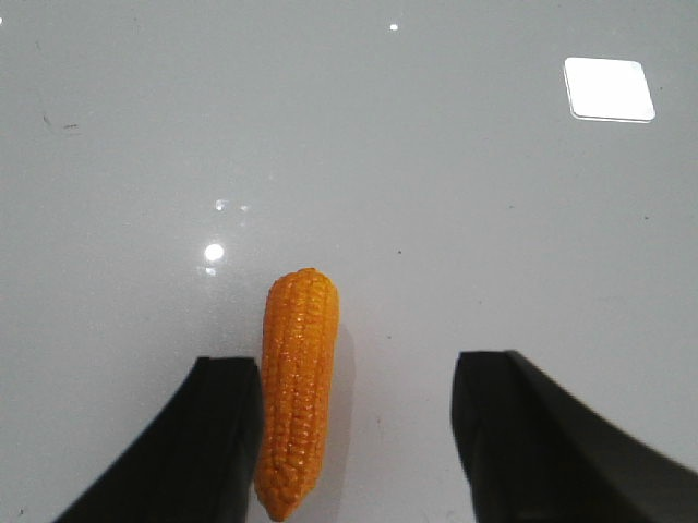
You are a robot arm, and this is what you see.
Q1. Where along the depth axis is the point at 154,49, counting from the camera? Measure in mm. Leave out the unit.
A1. 481

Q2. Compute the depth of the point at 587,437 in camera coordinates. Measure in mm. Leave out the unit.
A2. 80

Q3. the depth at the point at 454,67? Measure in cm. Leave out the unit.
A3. 47.9

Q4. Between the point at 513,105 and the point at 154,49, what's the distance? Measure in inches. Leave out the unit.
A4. 12.5

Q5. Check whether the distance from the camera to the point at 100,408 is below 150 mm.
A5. no

